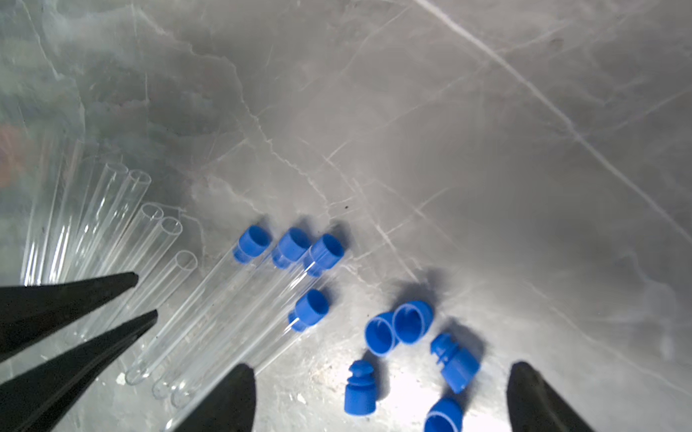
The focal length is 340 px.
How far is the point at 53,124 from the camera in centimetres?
36.0

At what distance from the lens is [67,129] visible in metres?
0.34

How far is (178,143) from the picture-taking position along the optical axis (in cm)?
25.9

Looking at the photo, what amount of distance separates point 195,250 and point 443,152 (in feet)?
0.60

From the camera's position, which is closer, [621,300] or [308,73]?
[621,300]

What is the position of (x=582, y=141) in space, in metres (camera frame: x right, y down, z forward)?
(0.097, -0.029, 0.129)

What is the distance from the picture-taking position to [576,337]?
131 millimetres

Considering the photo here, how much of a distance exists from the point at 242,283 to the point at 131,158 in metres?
0.16

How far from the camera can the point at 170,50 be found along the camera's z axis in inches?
10.48

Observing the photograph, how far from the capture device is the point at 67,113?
0.35 meters

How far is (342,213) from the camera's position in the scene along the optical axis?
0.613ft

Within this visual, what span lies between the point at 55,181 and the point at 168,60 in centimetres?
18.9

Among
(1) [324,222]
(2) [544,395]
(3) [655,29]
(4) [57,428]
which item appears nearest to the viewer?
(2) [544,395]

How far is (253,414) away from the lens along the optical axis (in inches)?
4.05

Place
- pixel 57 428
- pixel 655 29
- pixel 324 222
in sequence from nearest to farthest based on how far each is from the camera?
pixel 655 29, pixel 324 222, pixel 57 428

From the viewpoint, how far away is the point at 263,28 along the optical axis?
0.22m

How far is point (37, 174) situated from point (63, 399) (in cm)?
28.4

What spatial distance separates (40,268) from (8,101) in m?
0.20

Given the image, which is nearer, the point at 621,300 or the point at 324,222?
the point at 621,300

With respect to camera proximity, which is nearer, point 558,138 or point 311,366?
point 558,138

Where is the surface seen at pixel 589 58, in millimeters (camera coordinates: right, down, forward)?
(101, -61, 127)

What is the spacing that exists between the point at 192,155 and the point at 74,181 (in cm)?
16.6

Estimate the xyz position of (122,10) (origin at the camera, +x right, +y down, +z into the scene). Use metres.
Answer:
(-0.197, -0.171, 0.302)
